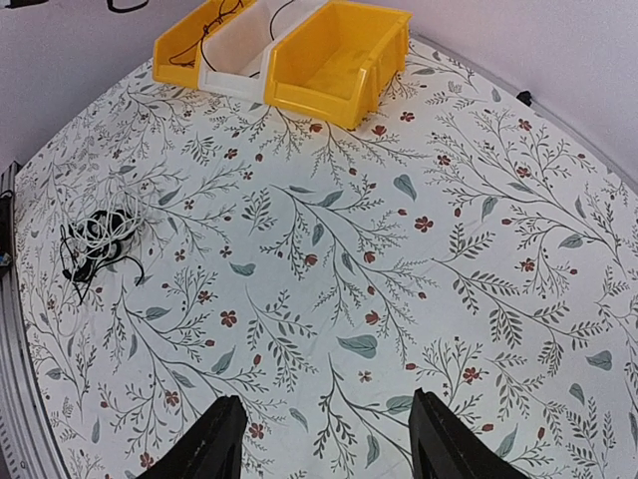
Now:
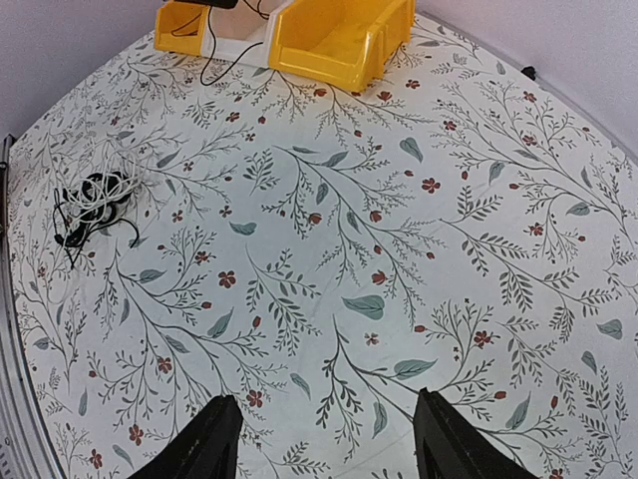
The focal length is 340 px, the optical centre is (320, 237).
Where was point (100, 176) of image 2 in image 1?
[104, 212]
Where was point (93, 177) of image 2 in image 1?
[97, 214]
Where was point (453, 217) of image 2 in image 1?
[444, 255]
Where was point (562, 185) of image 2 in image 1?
[555, 217]
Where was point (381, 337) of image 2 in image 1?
[374, 375]
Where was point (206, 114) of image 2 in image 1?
[205, 150]
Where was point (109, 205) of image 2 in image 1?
[114, 242]
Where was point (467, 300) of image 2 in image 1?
[456, 338]
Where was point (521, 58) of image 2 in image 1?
[517, 82]
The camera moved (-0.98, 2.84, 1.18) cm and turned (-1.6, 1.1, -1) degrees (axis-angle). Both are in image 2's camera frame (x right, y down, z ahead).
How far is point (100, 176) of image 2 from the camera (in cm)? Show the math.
Same point in image 1: (104, 212)
Lens distortion: too large to triangulate
Depth: about 34.3 cm
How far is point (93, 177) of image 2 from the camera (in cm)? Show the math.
Same point in image 1: (97, 214)
Lens distortion: too large to triangulate
Depth: about 33.6 cm
